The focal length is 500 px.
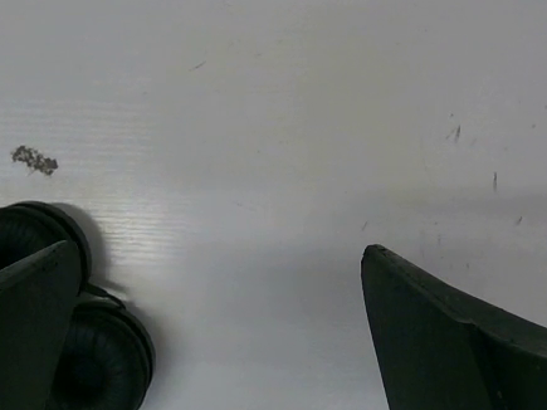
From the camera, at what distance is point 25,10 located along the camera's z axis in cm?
29.6

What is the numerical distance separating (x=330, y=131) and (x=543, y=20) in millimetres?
158

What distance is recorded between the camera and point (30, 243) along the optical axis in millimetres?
242

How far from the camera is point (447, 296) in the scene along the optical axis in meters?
0.104

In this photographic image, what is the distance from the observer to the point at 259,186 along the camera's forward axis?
30.2cm

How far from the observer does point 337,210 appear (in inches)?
12.04

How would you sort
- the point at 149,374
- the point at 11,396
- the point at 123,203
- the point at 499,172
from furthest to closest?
the point at 499,172
the point at 123,203
the point at 149,374
the point at 11,396

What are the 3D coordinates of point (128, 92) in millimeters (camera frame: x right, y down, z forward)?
(-90, -70, 299)

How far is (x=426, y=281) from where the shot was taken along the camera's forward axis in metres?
0.114

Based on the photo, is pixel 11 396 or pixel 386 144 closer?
pixel 11 396

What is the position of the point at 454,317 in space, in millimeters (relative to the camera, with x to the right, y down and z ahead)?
(32, 20, 92)

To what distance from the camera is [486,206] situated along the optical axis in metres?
0.314

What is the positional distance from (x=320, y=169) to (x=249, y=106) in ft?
0.191

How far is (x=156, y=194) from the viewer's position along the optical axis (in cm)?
29.7

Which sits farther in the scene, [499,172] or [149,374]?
[499,172]

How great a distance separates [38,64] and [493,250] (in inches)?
11.99

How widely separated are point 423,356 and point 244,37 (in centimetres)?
25.0

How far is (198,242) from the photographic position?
29.7cm

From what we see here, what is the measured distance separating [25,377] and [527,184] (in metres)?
0.303

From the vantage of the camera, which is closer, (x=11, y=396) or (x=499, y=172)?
(x=11, y=396)

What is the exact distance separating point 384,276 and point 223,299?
0.181 metres

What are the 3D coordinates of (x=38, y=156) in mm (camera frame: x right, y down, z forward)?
(-144, -30, 291)

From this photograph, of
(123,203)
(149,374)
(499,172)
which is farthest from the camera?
(499,172)
